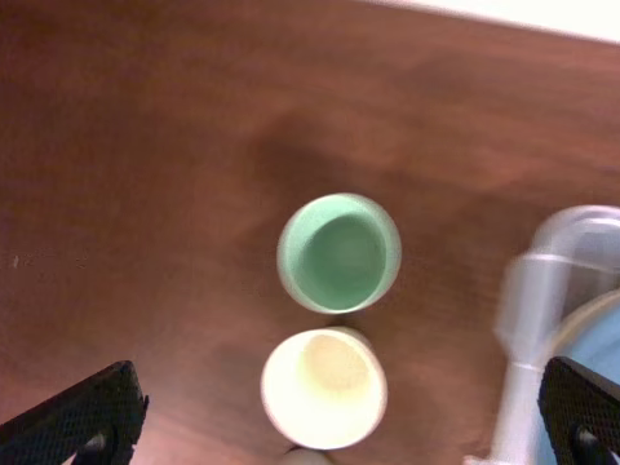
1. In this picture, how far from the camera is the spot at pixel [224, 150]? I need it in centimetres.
39 centimetres
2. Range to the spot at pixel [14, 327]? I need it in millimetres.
417 millimetres
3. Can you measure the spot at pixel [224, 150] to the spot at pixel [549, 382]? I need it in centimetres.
34 centimetres
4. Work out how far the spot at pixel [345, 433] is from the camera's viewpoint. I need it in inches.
11 inches
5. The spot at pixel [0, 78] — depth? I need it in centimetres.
44 centimetres
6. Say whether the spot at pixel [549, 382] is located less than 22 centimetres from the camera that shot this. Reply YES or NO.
YES
